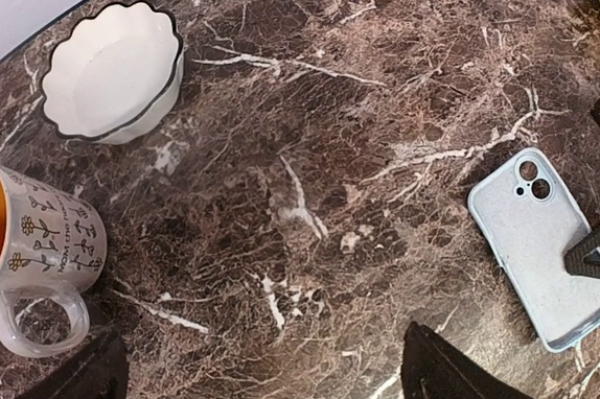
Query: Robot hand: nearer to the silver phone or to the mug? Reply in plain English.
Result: The mug is nearest.
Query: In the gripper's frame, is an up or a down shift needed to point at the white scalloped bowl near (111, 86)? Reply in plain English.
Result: Go up.
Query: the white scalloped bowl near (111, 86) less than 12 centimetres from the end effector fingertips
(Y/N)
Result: N
